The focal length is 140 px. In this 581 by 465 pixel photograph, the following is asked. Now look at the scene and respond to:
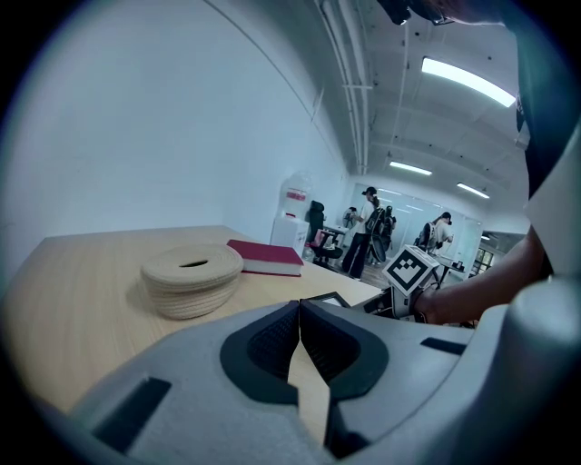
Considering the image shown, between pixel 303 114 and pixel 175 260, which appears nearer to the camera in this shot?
pixel 175 260

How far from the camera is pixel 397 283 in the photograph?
19.0 cm

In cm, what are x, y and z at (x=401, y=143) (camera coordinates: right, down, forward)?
(314.1, -265.4, 297.1)

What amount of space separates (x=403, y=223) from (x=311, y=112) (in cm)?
436.6

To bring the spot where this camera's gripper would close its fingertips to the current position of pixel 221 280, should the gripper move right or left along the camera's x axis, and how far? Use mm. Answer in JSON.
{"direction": "left", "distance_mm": 142}

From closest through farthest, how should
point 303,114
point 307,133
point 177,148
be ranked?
point 177,148 → point 303,114 → point 307,133

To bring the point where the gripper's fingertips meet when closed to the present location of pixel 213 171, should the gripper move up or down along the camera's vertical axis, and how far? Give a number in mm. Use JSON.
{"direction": "up", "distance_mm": 434}

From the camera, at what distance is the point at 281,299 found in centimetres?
33.7

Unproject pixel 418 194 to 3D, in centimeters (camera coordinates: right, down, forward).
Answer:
(409.5, -128.6, 355.0)

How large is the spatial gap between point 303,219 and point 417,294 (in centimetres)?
200.8

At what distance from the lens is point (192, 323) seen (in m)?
0.191

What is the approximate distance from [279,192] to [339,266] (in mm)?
2128

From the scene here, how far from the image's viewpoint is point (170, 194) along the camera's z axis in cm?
54.9

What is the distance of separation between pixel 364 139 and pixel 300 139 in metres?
1.909

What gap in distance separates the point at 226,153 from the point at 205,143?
15.4 cm

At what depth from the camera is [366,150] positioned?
2790 mm

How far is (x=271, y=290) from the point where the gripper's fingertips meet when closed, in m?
0.283

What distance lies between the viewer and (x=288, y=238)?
4.559ft

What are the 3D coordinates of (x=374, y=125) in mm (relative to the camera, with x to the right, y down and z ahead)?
(2226, -2999, 2911)

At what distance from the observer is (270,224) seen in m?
1.415

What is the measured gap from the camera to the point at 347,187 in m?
4.599

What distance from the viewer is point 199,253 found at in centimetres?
27.9

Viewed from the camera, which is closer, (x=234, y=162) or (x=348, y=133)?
(x=234, y=162)

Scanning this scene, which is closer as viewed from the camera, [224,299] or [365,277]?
[224,299]

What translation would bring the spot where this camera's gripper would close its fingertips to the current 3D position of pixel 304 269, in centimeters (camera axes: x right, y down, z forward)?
(3.4, 9.2, 43.5)

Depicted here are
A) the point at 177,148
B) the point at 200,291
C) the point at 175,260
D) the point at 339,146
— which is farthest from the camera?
the point at 339,146

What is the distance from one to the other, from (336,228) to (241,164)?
218.2 cm
